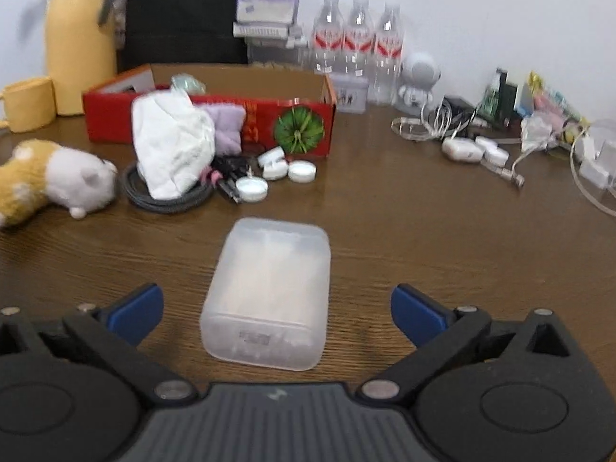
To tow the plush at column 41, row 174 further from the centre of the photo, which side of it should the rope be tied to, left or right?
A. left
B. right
A.
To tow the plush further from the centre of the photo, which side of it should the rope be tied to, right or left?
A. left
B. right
A.
